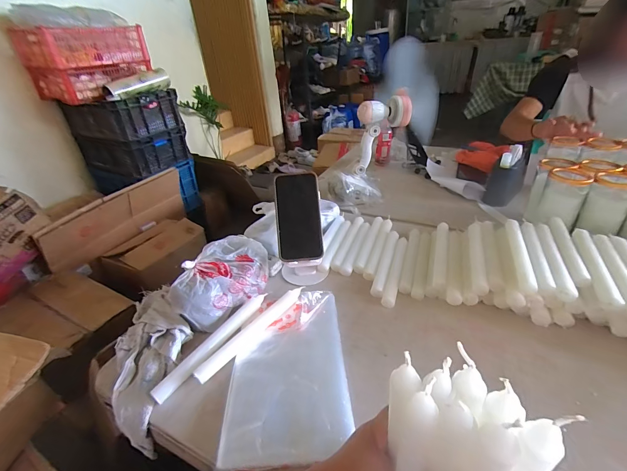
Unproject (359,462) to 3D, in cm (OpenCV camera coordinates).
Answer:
(4.0, 20.2, 27.9)

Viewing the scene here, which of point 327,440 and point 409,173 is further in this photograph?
point 409,173

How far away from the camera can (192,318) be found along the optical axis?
498mm

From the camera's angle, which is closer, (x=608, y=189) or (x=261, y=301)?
(x=261, y=301)

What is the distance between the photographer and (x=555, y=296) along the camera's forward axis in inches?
17.53

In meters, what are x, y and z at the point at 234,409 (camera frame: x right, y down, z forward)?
(-0.101, 0.222, 0.401)

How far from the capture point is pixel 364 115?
78.0 centimetres

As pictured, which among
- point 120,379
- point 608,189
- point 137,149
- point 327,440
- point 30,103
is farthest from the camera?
point 30,103

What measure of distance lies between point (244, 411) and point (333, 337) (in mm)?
161

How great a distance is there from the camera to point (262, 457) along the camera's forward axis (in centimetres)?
35.4

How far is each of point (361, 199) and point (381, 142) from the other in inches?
13.02

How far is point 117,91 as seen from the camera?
67.53 inches

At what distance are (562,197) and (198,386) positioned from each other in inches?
28.88

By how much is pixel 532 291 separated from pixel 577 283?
0.07 metres

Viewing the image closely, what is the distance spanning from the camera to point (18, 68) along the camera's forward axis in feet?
6.34

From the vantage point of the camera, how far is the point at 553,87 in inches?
47.03

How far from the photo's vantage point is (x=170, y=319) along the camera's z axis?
1.703ft

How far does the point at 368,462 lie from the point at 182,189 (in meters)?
1.90

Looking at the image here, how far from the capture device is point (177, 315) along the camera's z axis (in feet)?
1.72

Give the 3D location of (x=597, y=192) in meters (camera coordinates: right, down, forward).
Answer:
(0.558, -0.085, 0.616)

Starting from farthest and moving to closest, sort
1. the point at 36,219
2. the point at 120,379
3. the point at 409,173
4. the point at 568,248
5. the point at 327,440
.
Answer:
the point at 36,219, the point at 409,173, the point at 568,248, the point at 120,379, the point at 327,440

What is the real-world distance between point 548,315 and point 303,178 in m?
0.44

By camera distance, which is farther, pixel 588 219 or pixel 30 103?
pixel 30 103
